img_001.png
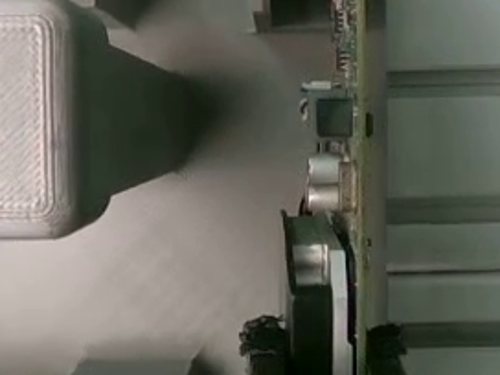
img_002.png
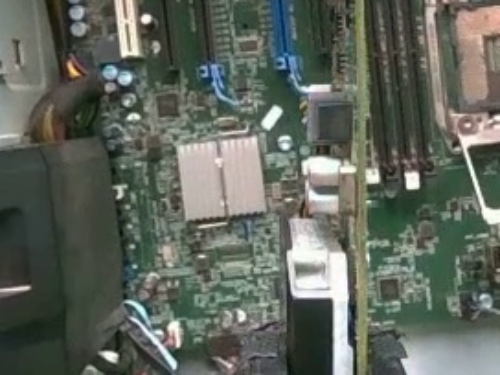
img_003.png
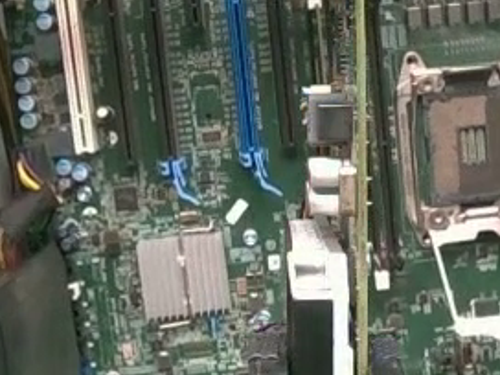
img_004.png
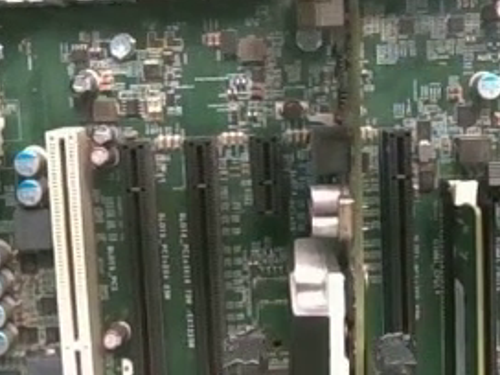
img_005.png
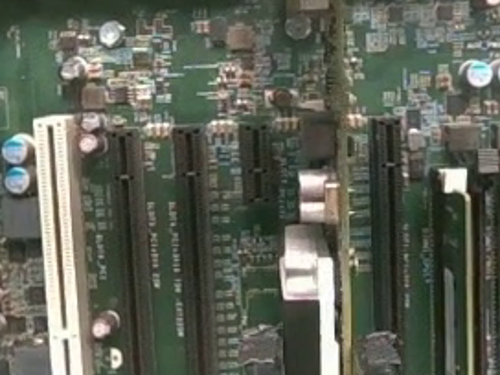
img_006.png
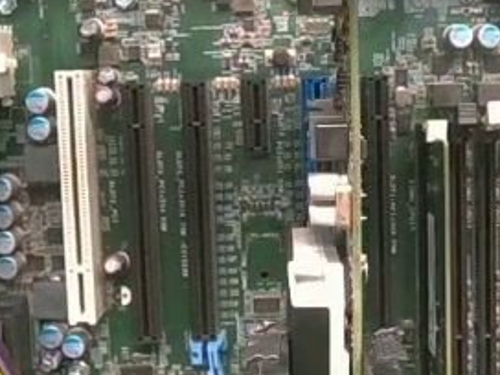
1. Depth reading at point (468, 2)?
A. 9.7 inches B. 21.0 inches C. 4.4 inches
A
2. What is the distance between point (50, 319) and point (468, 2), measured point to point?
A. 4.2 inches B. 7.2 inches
B
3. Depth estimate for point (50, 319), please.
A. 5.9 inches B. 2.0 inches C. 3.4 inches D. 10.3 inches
D
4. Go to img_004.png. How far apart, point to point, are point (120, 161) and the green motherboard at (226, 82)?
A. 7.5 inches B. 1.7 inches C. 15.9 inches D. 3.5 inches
B
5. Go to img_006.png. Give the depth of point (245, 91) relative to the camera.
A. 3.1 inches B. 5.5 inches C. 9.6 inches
C
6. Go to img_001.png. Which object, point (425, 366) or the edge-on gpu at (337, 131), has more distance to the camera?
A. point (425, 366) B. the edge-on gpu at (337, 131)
A
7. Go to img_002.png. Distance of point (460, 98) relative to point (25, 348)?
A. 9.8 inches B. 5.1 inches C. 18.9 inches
A
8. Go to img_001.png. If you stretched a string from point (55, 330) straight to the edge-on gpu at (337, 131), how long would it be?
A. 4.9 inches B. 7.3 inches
A
